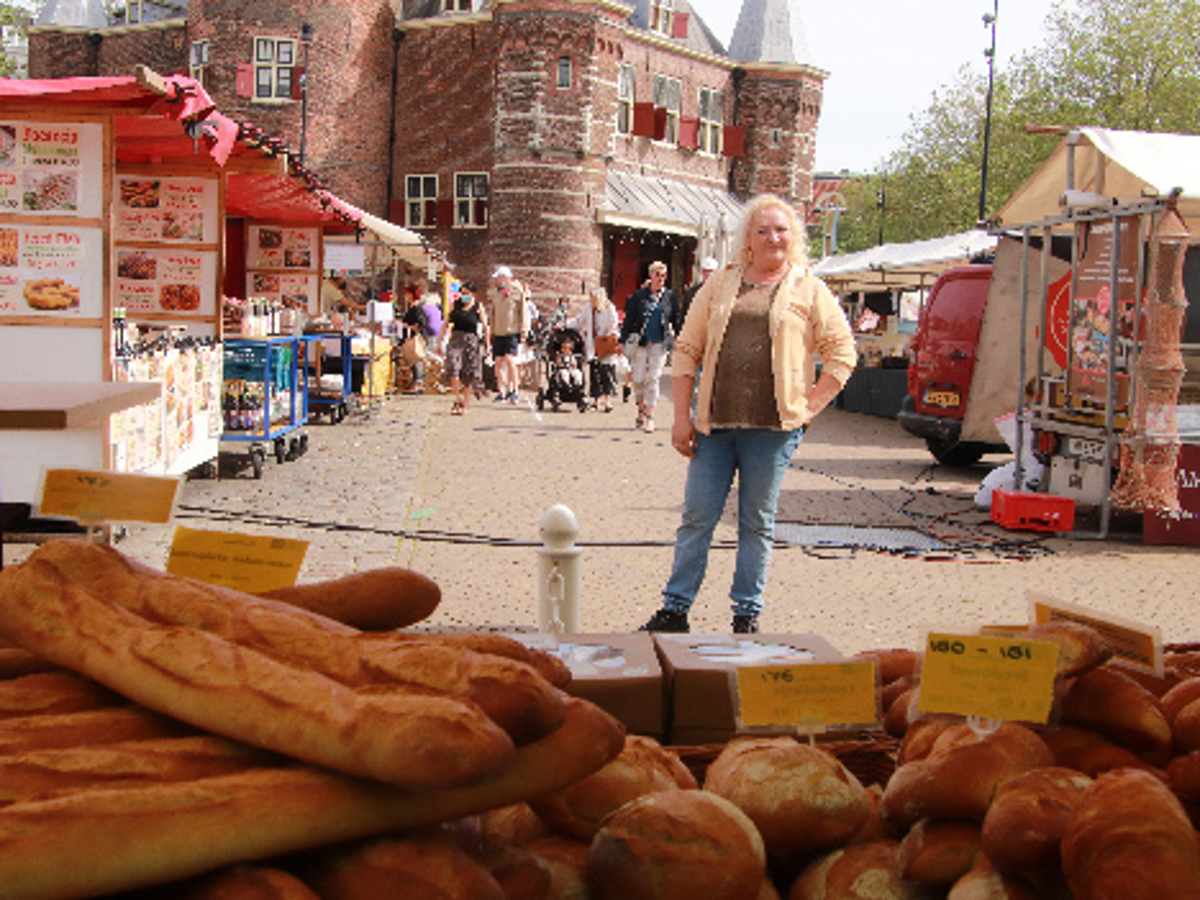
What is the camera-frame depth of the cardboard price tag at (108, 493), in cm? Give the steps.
Opposite edges: (41, 494), (174, 503)
Physical size across the line of sight ~ 26.8 cm
Size in pixels = sqrt((174 - 41)**2 + (503 - 494)**2) = 133 px
Focal length ~ 1230 px
Distance from the camera = focal length * physical size / size in pixels = 1230 * 26.8 / 133 = 247.8 cm
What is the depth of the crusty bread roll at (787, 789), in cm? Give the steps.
Opposite edges: (704, 788), (864, 788)
Physical size across the line of sight ~ 23.1 cm
Size in pixels = 864 - 704 = 160 px
Distance from the camera = focal length * physical size / size in pixels = 1230 * 23.1 / 160 = 177.6 cm
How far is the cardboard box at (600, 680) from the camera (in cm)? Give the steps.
Opposite edges: (503, 633), (647, 634)
Physical size across the line of sight ~ 28.2 cm
Size in pixels = sqrt((647 - 503)**2 + (634 - 633)**2) = 144 px
Distance from the camera = focal length * physical size / size in pixels = 1230 * 28.2 / 144 = 240.9 cm
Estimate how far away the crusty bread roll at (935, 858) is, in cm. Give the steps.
Opposite edges: (899, 849), (980, 849)
Physical size across the line of sight ~ 10.8 cm
Size in pixels = 980 - 899 = 81 px
Distance from the camera = focal length * physical size / size in pixels = 1230 * 10.8 / 81 = 164.0 cm
